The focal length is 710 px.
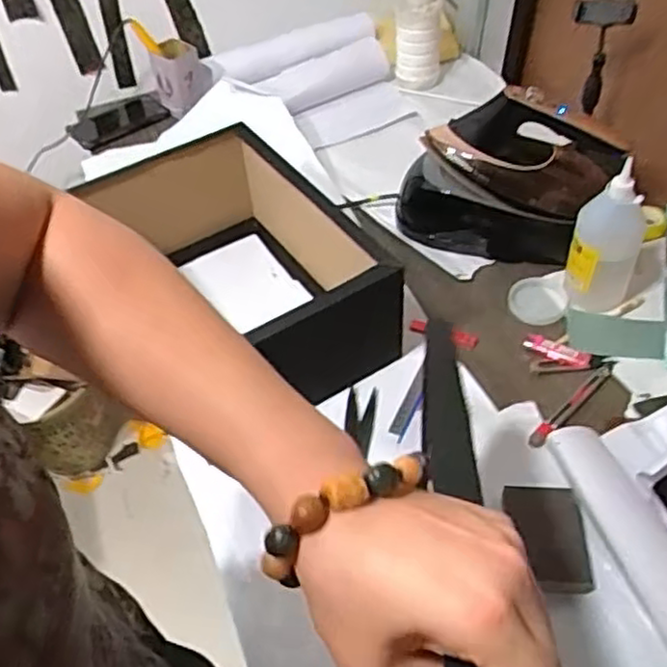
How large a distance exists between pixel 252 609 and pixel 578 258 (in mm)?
547

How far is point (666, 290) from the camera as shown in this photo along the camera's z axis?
0.910 meters

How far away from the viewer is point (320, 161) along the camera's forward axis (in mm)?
1184

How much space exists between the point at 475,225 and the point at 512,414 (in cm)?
29.9

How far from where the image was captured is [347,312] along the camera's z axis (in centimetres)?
76.3

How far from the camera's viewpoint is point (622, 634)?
0.635m

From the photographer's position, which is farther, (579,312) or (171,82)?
(171,82)

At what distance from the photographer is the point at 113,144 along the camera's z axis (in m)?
1.308

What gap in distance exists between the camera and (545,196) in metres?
0.924

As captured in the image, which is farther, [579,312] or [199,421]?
[579,312]

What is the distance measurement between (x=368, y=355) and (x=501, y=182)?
0.309 meters

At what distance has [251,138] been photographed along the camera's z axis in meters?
0.944

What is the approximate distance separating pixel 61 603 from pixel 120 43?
48.24 inches

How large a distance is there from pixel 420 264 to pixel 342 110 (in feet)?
1.352

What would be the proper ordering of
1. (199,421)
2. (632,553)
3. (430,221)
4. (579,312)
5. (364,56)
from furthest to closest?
(364,56)
(430,221)
(579,312)
(632,553)
(199,421)

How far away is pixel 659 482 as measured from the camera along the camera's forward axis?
0.668 m

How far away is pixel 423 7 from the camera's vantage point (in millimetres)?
1176

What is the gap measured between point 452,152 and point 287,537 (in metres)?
0.759

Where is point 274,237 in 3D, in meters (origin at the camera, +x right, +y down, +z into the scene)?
(-0.086, -0.140, 1.041)

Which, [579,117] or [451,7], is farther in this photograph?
[451,7]

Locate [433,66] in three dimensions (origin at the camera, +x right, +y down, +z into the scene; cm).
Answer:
(17.8, -47.7, 127.7)

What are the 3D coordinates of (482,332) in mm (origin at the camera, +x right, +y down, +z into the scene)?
(184, -2, 884)

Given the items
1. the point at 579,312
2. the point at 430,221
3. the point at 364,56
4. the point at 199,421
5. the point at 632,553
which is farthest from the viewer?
the point at 364,56
